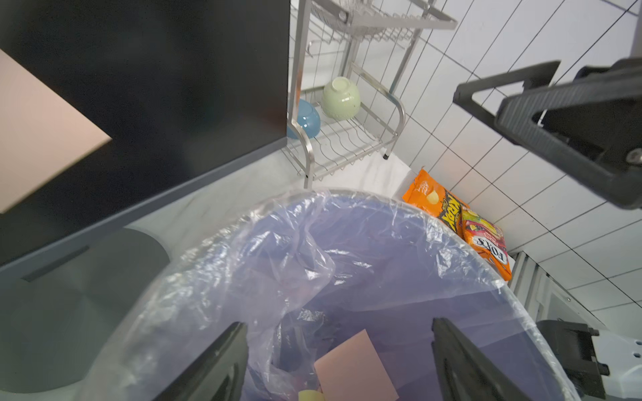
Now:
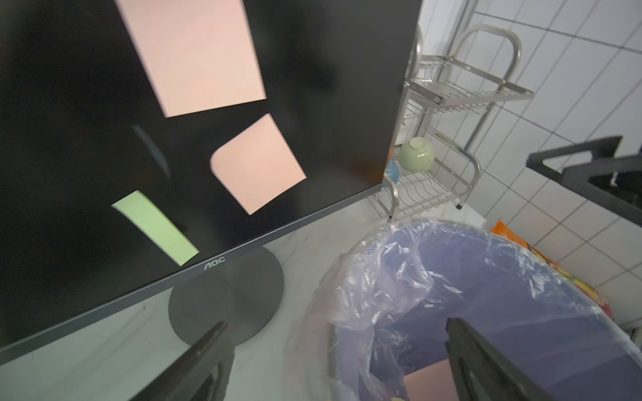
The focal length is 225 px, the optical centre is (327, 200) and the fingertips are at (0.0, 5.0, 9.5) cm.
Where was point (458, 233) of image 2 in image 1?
[358, 206]
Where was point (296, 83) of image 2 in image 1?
out of view
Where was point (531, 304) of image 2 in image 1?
[437, 281]
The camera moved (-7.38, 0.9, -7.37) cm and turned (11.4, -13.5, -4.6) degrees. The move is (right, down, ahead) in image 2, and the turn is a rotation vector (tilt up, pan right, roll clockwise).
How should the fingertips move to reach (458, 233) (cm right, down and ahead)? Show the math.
Match in image 1: (358, 206)
Lens distortion: small
Corrected for the turn = (358, 206) rotated by (-11.4, 13.5, 4.6) degrees = (414, 259)
Parallax in x = 414 - 458 = -44 px
Pixels from centre = 414 - 327 = 87 px
Depth = (focal length * move right - pixels from centre * move ahead) / parallax = (225 * (-7.38) - 87 * (-7.37)) / (-44) = (-1660.5 - (-641.19)) / (-44) = -1019.31 / (-44) = 23.2 cm
Right of the camera ≈ 13.4 cm
Down from the camera ≈ 3.2 cm
Offset = (right, down, depth) - fingertips = (13.4, 3.2, 23.2) - (0.0, 5.0, 9.5) = (13.4, -1.8, 13.7) cm
If I closed now, would that point be between the fingertips? no
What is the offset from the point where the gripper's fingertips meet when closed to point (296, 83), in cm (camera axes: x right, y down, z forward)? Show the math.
Match in image 1: out of view, so can't triangulate
Depth ≈ 22.1 cm
Right of the camera ≈ -3.1 cm
Down from the camera ≈ -10.8 cm
Offset = (right, down, depth) - fingertips = (-3.1, -10.8, 22.1) - (0.0, 5.0, 9.5) = (-3.1, -15.8, 12.6) cm
If I closed now, would that point be between the fingertips? no
